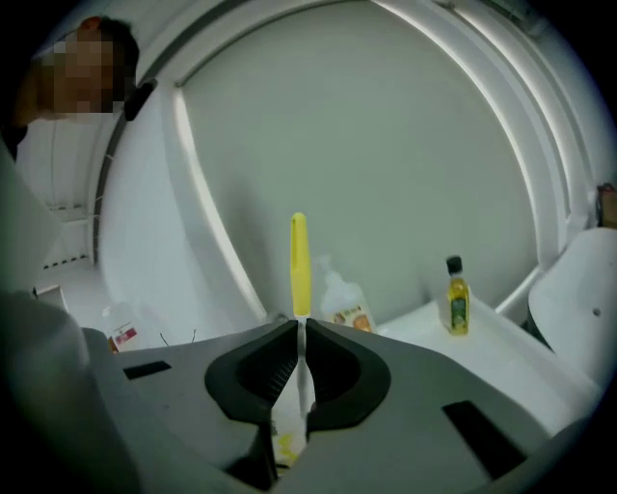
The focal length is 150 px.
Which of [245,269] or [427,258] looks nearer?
[427,258]

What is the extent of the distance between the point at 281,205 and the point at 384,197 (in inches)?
14.47

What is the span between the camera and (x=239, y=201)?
55.3 cm

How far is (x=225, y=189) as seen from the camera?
0.559 meters

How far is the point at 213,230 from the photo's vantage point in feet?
1.854

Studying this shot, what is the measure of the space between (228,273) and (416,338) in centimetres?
68.3

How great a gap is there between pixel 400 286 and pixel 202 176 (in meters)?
0.978

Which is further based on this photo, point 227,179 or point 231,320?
point 227,179

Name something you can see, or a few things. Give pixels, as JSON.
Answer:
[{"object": "brush", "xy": [300, 259]}]

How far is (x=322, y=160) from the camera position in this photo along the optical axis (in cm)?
47.1

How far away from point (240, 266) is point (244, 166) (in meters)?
0.422

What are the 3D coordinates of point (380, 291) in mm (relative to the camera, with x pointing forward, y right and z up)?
(498, 272, -169)

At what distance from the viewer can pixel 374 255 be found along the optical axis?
486mm

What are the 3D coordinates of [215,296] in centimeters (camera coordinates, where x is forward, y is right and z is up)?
(45.4, -32.6, -17.8)

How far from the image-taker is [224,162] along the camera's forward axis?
0.540 meters

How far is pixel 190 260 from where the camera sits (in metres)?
0.447

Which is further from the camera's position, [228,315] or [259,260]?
[259,260]

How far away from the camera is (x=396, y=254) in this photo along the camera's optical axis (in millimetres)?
469
